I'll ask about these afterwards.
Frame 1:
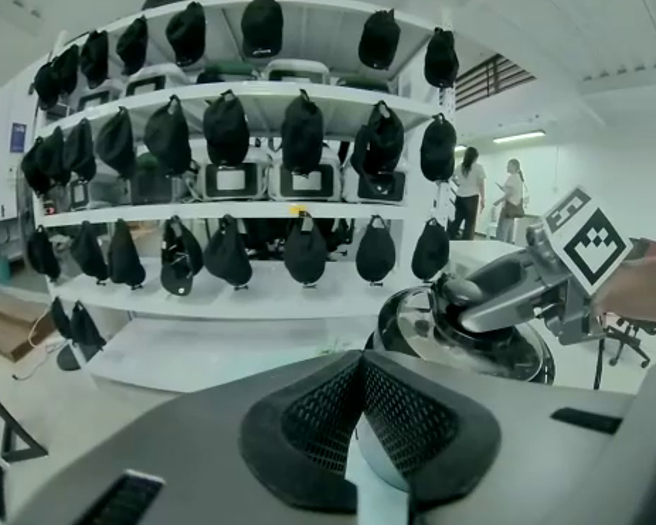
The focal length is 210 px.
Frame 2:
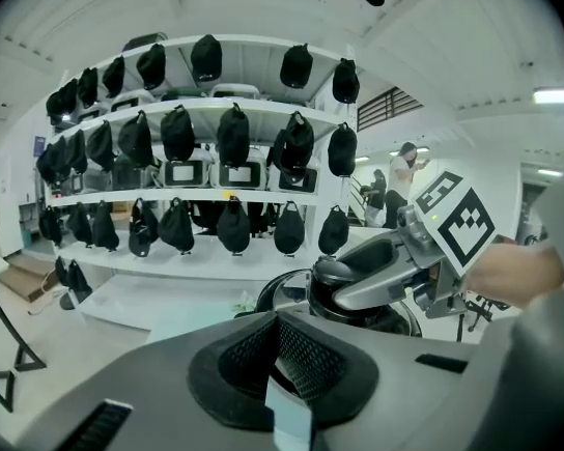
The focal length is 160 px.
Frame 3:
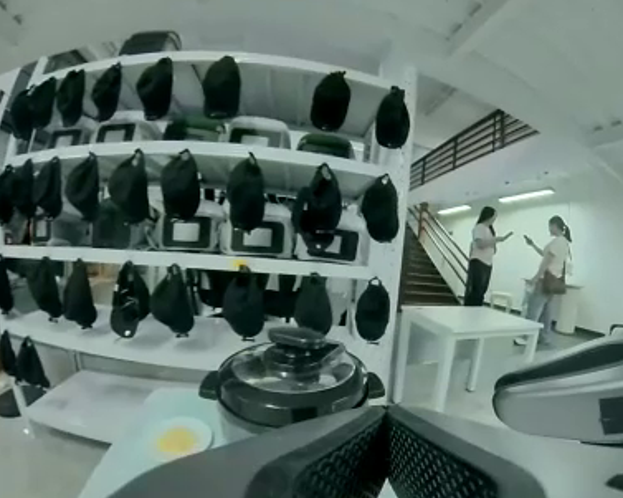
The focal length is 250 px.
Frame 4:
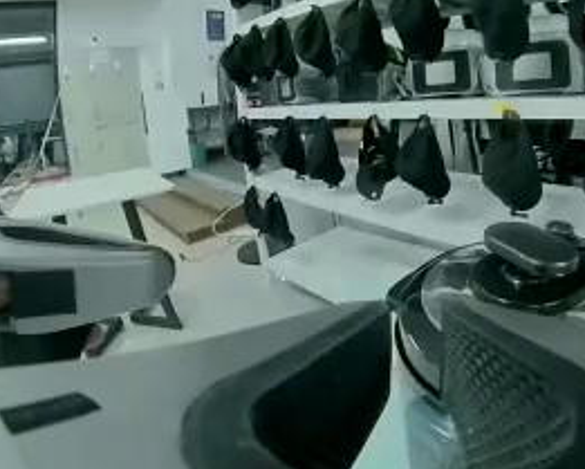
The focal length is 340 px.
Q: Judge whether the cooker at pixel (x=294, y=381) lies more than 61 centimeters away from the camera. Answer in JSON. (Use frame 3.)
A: {"answer": false}
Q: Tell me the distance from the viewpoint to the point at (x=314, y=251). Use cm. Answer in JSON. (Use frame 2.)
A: {"answer_cm": 117.1}
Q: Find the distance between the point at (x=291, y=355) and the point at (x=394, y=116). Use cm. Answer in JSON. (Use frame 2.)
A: {"answer_cm": 467.0}
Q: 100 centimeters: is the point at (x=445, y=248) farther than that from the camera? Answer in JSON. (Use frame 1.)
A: {"answer": false}
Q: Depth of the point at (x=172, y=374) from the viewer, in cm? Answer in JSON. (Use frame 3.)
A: {"answer_cm": 155.9}
